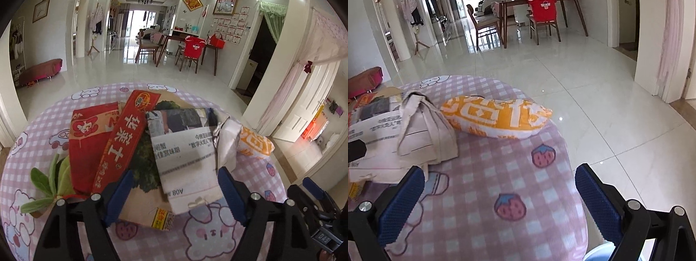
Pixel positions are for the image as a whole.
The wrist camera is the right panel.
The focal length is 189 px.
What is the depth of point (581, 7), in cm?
254.3
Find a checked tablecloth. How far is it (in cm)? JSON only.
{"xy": [486, 230], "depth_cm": 12.9}
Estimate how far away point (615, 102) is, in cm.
127.4
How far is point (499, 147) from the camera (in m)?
0.20
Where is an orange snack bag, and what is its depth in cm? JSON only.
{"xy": [499, 118], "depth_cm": 19.6}
